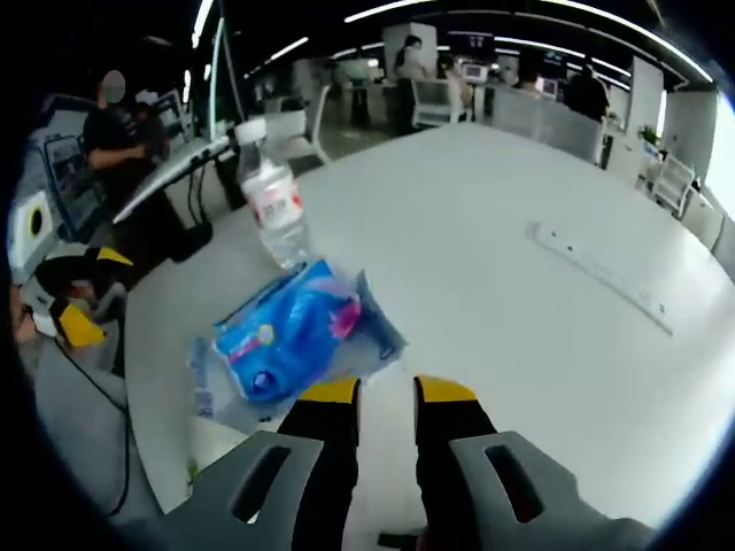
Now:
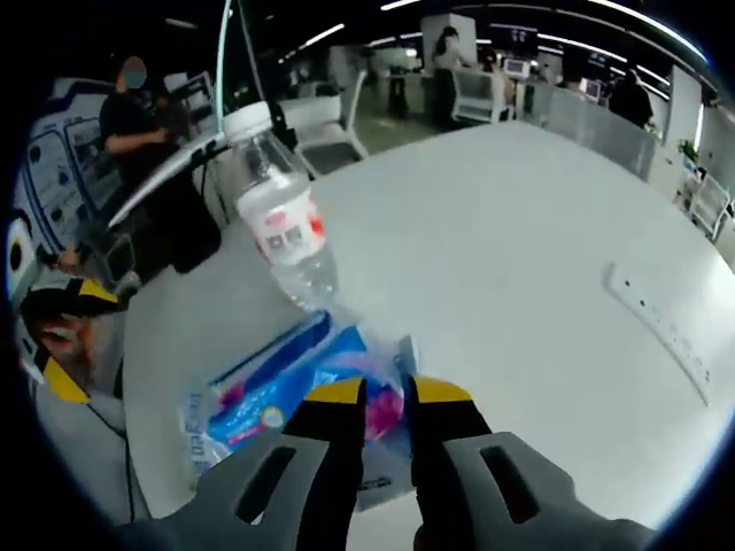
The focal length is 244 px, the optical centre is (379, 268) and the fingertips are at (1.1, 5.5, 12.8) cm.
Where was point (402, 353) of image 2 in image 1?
[359, 282]
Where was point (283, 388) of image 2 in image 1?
[274, 309]
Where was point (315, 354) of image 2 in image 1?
[296, 281]
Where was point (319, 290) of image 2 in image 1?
[297, 254]
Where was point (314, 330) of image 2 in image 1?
[294, 275]
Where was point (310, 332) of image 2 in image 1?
[292, 276]
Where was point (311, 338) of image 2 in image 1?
[293, 277]
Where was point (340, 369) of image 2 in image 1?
[315, 291]
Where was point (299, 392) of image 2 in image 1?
[285, 311]
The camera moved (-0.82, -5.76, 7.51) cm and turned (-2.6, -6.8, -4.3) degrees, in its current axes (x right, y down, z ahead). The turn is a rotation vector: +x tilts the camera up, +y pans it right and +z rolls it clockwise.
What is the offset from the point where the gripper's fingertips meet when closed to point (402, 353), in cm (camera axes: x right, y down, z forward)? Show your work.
In image 1: (359, 282)
Lens distortion: small
Corrected for the turn = (359, 282) rotated by (2.6, 6.8, 4.3) degrees = (387, 270)
Shift in y = 270 - 353 = -83 px
Pixels from centre = 270 - 268 = 2 px
Depth = (focal length · move down - pixels from centre · move ahead) / shift = (244 · (-5.76) - 2 · 7.51) / (-83) = (-1405.44 - 15.02) / (-83) = -1420.46 / (-83) = 17.1 cm
Right of the camera ≈ 1.7 cm
Down from the camera ≈ 6.3 cm
Offset = (right, down, depth) - fingertips = (1.7, 6.3, 17.1) - (1.1, 5.5, 12.8) = (0.6, 0.8, 4.3) cm
If I closed now, would that point be between the fingertips? no
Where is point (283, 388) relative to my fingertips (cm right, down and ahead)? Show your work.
In image 1: (274, 309)
Lens distortion: too large to triangulate
Estimated depth ≈ 13.6 cm
Right of the camera ≈ -6.3 cm
Down from the camera ≈ 7.8 cm
Offset = (right, down, depth) - fingertips = (-6.3, 7.8, 13.6) - (1.1, 5.5, 12.8) = (-7.4, 2.3, 0.8) cm
If I closed now, would that point be between the fingertips? no
